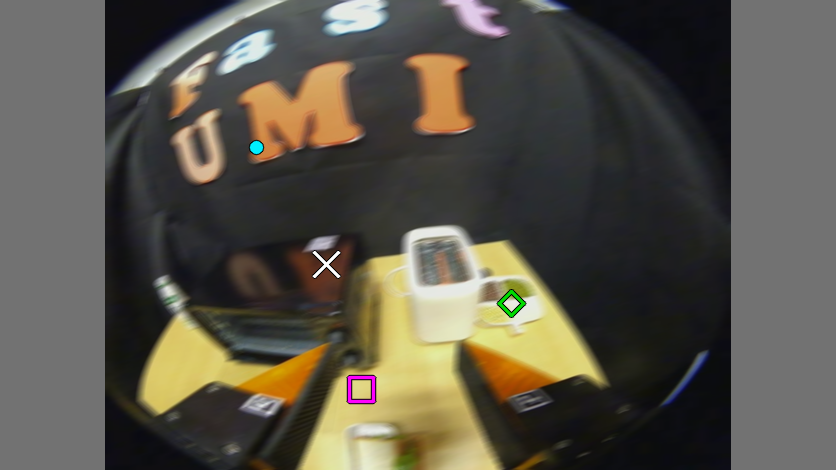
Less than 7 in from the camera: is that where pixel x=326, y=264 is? No.
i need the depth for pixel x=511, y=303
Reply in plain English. Roughly 17.4 in from the viewpoint.
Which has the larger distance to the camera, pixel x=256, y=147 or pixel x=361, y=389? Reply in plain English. Pixel x=256, y=147 is the farther one.
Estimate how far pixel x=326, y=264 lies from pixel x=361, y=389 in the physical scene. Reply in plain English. That's roughly 9.9 in.
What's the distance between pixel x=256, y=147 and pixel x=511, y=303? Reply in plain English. Around 32.4 in, point to point.
